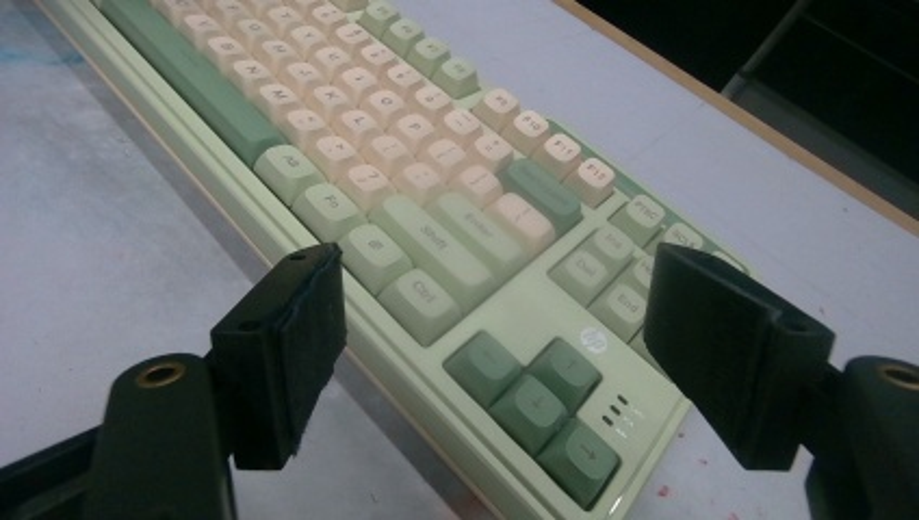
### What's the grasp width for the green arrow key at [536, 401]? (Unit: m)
The green arrow key at [536, 401]: about 0.017 metres.

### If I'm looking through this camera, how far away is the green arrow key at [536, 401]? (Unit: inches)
Maybe 5.4 inches.

